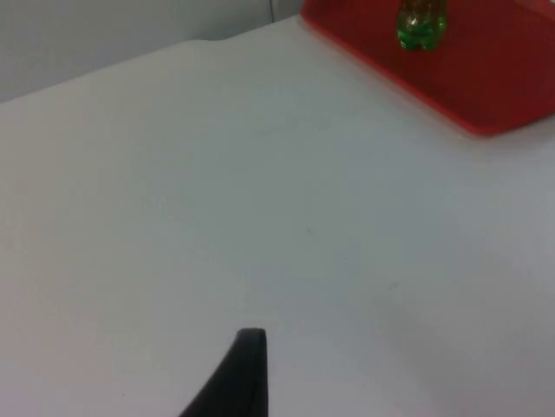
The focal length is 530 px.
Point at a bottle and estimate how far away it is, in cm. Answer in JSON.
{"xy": [420, 24], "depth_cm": 64.7}
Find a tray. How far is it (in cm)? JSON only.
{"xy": [502, 77], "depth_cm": 62.3}
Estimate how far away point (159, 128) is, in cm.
62.5
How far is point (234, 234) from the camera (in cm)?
50.9
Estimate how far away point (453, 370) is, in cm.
40.4
